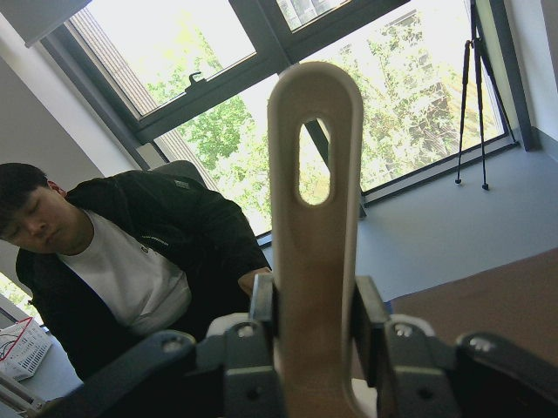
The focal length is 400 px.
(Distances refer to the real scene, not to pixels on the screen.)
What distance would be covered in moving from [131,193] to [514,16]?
6.316ft

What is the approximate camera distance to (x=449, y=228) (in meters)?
2.04

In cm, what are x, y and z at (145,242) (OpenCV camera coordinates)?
(-32.7, 8.3, 95.7)

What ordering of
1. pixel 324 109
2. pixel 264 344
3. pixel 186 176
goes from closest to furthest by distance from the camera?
pixel 264 344
pixel 324 109
pixel 186 176

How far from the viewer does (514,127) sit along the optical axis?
7.572ft

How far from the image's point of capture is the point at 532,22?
5.771 feet

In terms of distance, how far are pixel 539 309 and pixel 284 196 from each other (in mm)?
439

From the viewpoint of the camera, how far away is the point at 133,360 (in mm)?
93

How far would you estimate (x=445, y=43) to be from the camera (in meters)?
2.16

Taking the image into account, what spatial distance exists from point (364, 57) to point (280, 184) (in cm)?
229.5

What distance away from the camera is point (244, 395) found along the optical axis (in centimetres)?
8.1

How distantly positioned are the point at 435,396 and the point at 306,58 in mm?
2287

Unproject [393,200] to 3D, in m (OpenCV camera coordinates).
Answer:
(0.680, -0.042, 2.480)

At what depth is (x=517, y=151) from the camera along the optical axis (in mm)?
2259

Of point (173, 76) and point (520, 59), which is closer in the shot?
point (520, 59)

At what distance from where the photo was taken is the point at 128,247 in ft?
3.09

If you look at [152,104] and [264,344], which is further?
[152,104]

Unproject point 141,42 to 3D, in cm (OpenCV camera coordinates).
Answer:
(-78.3, -91.8, 223.1)

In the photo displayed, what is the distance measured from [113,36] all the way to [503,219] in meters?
2.24

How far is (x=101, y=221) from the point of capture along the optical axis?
0.93 meters

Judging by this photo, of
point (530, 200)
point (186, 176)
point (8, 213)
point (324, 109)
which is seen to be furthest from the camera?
point (530, 200)

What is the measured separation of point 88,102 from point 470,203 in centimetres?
215.8
